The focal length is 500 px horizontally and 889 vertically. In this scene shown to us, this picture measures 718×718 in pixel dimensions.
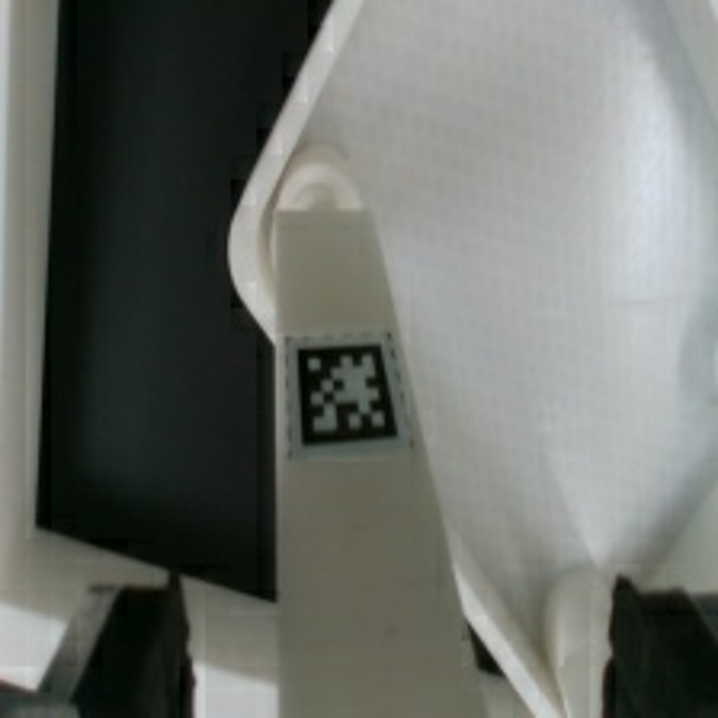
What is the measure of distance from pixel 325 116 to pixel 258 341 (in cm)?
6.0

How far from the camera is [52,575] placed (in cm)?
21.1

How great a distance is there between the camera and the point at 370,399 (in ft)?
0.380

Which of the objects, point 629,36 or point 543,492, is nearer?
point 629,36

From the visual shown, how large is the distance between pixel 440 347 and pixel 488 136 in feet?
0.177

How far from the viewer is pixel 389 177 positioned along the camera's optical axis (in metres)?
0.208

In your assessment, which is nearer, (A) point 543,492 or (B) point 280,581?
(B) point 280,581

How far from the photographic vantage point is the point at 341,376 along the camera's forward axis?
4.71 inches

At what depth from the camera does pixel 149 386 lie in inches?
8.49

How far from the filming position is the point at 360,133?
8.01 inches

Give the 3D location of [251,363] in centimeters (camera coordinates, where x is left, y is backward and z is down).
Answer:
(4.8, -21.8, 0.3)

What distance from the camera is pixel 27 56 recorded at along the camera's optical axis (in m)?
0.174

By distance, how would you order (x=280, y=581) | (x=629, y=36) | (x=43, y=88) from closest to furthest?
1. (x=280, y=581)
2. (x=43, y=88)
3. (x=629, y=36)

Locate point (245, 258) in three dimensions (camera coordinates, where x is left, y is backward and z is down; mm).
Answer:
(43, -182, -19)

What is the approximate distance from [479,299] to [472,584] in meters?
0.072

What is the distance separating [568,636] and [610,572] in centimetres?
3.4

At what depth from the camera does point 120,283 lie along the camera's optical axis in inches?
8.12

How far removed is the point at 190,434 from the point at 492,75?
0.153 meters

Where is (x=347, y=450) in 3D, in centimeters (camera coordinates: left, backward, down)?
(0.3, -10.7, 1.2)

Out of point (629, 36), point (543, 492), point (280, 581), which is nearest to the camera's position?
point (280, 581)

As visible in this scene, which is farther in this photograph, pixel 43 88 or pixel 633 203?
pixel 633 203

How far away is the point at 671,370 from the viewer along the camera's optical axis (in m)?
0.238

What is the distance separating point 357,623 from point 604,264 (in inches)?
7.15
